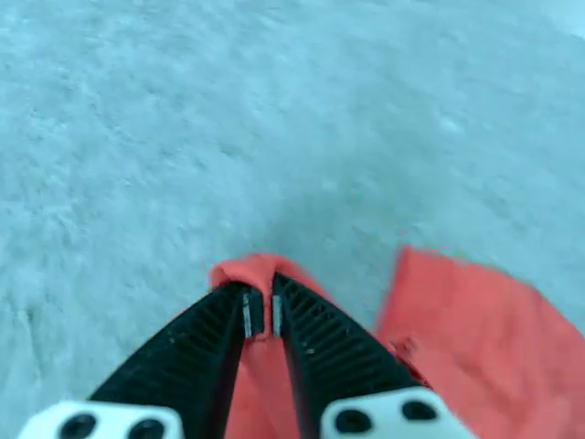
Q1. quick q: the surface at (x=501, y=217) under 4.8 inches from the cam?
(A) No
(B) Yes
A1. (A) No

Q2. Work out how far the surface at (x=168, y=55) is from the camera's viewpoint.
(A) 9.4 inches
(B) 4.8 inches
(C) 2.4 inches
A2. (A) 9.4 inches

Q3. If I'm looking through this camera, how far away is the surface at (x=160, y=34)?
(A) 6.6 inches
(B) 4.7 inches
(C) 9.3 inches
A3. (C) 9.3 inches

